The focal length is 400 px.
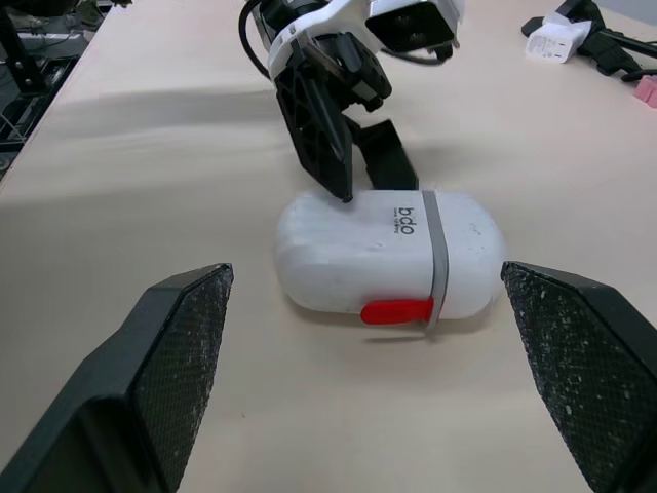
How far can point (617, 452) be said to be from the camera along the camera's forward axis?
0.062 metres

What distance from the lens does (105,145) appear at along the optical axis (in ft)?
1.053

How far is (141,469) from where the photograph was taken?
0.206 feet

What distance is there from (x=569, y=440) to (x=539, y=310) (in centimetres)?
2.5

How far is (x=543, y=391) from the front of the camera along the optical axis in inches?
3.31

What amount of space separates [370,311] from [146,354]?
0.134 m

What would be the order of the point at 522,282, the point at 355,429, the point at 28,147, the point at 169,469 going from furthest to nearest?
the point at 28,147 > the point at 355,429 > the point at 522,282 > the point at 169,469

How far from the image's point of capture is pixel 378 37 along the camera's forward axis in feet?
0.698

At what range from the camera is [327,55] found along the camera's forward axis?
0.684 feet

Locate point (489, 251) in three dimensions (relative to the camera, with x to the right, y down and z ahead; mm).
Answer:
(74, 2, 184)

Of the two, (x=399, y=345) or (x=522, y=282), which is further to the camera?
(x=399, y=345)

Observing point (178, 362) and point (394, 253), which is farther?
point (394, 253)

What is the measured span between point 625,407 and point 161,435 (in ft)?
0.238

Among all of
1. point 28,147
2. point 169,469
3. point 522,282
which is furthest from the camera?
point 28,147

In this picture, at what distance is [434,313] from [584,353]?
0.386 ft

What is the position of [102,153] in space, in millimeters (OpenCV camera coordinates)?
(-178, -74, 312)

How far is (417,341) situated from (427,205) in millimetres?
69

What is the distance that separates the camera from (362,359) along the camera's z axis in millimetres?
186

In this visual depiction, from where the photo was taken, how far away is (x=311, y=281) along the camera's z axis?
186 millimetres

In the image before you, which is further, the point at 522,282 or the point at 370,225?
the point at 370,225

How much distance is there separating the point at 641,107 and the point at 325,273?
411mm

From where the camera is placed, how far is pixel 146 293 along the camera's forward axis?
0.075 m

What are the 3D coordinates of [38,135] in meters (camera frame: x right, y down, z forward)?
(-0.244, -0.094, 0.334)
